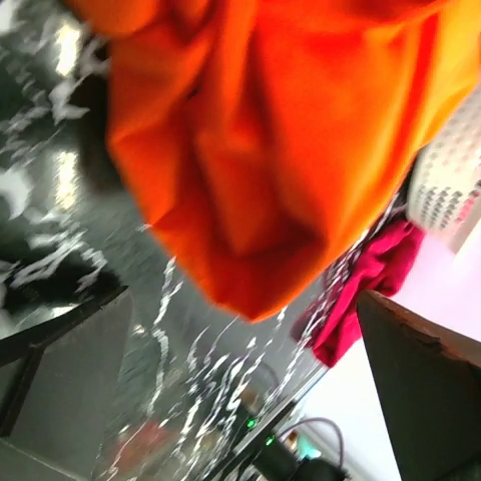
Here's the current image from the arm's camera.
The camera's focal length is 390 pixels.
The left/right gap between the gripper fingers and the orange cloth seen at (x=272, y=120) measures 7 millimetres right.
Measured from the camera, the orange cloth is 98 millimetres away.
